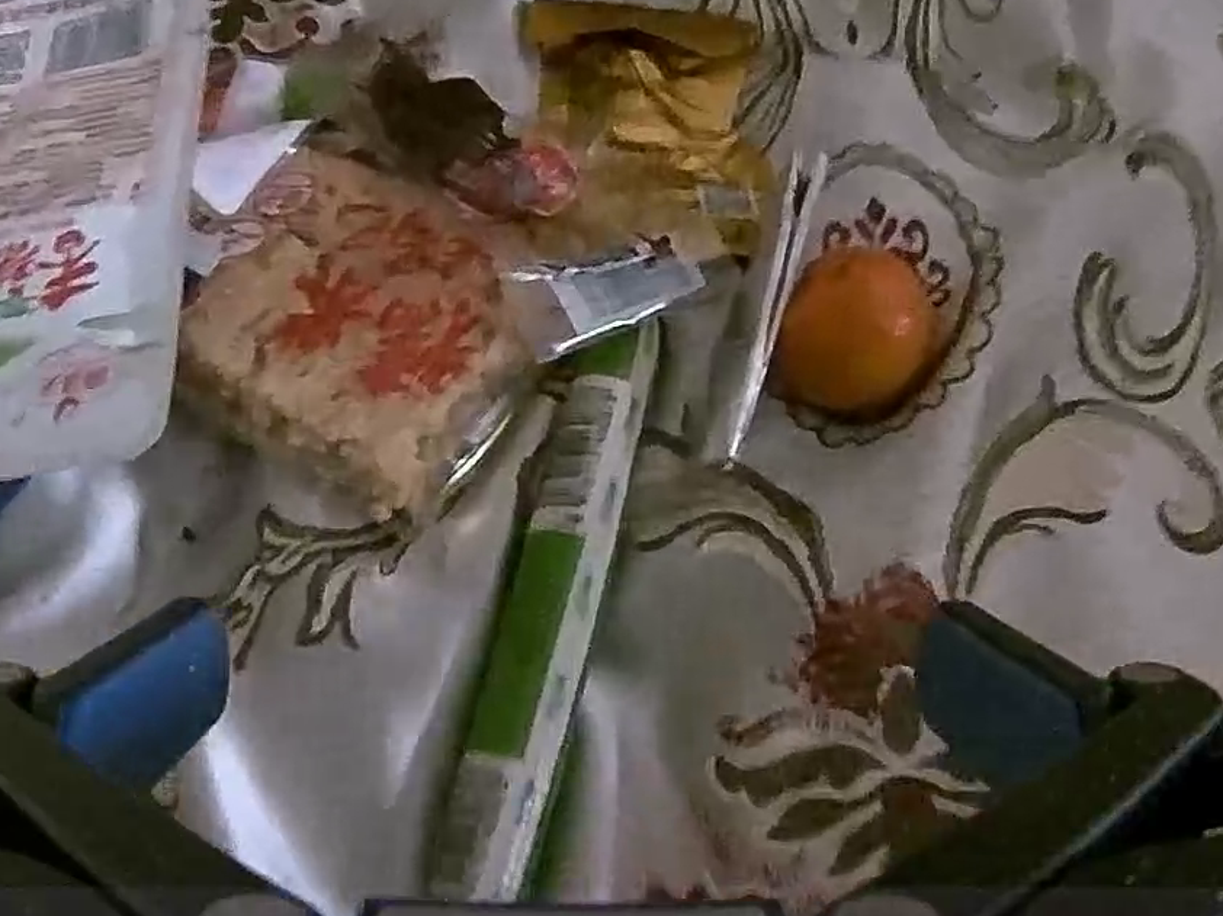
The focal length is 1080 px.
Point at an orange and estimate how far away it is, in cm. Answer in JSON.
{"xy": [857, 331], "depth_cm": 21.1}
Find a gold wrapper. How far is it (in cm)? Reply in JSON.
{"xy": [661, 113], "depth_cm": 27.5}
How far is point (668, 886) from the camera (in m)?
0.176
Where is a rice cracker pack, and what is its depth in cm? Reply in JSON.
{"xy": [356, 331], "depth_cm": 22.5}
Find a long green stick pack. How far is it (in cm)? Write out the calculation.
Pixel: (559, 593)
Edge pixels: (500, 596), (596, 622)
Span in the image = √((596 − 500)² + (622 − 596)²) = 99 px
Actual span ≈ 1.9 cm
Depth = focal length × actual span / span in the image = 1080 × 1.9 / 99 = 20.7 cm
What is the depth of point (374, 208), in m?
0.248
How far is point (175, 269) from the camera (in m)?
0.222
